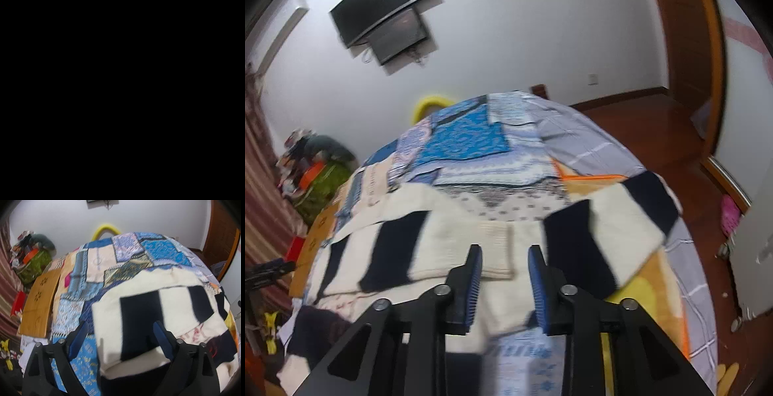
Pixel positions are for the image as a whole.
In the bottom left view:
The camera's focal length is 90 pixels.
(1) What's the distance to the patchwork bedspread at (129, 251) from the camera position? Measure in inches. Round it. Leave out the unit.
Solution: 19
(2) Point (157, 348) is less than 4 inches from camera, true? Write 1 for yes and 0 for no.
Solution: 0
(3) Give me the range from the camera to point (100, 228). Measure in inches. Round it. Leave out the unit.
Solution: 41
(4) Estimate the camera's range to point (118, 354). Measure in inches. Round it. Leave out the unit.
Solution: 7
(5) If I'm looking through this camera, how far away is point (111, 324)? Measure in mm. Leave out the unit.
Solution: 207
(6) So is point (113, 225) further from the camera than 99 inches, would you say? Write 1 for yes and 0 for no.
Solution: 0
